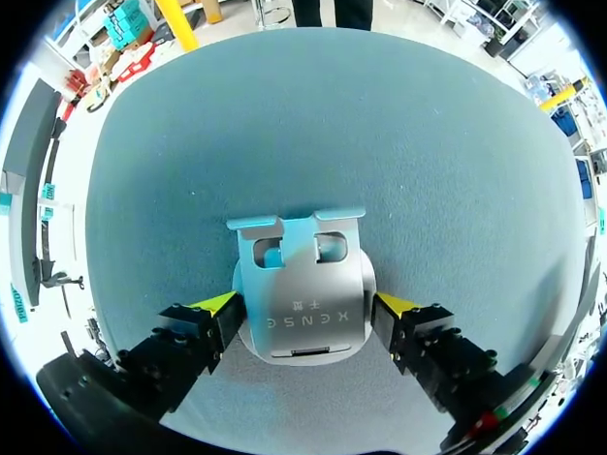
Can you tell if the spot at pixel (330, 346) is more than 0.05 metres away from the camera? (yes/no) Yes.
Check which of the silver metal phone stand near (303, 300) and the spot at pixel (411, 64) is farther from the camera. The spot at pixel (411, 64).
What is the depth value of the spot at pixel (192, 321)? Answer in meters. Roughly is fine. 0.06 metres.
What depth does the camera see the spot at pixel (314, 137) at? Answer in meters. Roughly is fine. 0.12 metres.
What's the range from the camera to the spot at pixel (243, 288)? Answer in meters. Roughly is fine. 0.09 metres.
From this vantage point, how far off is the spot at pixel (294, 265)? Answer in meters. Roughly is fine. 0.09 metres.
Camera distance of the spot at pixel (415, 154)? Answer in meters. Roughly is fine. 0.12 metres.
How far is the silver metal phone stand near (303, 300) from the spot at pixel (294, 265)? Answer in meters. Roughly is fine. 0.02 metres.
